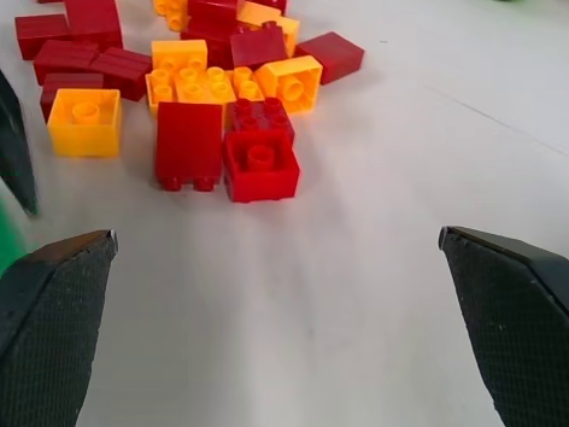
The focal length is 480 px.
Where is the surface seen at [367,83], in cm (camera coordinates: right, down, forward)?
(5.5, -8.8, 32.5)

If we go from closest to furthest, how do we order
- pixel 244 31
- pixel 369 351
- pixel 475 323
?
pixel 475 323 < pixel 369 351 < pixel 244 31

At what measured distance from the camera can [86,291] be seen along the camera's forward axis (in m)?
0.083

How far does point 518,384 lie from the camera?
77mm

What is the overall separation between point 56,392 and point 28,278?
0.69 inches

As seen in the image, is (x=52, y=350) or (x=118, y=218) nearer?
(x=52, y=350)

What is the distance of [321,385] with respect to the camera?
180 millimetres

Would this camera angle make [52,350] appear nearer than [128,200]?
Yes

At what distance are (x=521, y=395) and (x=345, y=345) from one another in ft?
0.394

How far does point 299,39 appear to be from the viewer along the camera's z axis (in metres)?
0.355

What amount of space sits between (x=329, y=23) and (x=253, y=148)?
19.4 cm

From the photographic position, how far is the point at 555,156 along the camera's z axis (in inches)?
11.53

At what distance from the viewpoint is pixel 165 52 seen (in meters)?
0.264

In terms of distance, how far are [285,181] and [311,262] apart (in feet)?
0.136

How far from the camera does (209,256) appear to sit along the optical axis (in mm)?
213

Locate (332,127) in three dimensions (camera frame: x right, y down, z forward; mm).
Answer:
(28, -52, 288)

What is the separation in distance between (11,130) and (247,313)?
0.371 feet

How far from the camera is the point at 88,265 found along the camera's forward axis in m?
0.085

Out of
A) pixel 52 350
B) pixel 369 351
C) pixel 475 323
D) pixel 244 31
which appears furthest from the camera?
pixel 244 31

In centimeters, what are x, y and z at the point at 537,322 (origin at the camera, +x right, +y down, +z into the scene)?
(3.7, 1.6, 7.2)

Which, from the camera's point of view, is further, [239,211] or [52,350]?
[239,211]

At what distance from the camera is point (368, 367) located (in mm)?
187

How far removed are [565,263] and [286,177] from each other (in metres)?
0.160
